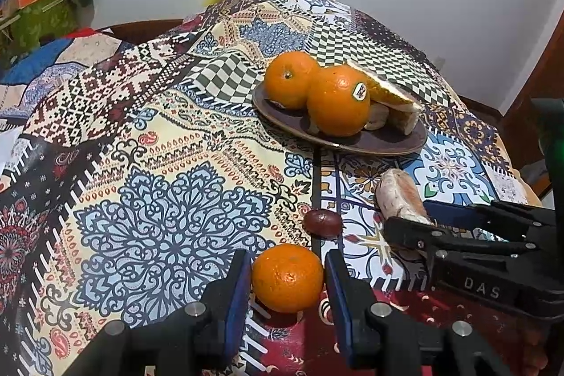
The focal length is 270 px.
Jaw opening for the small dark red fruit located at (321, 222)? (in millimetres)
around 28 millimetres
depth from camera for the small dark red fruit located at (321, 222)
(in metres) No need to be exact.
around 0.18 metres
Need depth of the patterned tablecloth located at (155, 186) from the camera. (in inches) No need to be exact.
around 7 inches
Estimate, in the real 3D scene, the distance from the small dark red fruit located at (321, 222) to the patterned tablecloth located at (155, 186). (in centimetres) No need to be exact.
around 12 centimetres
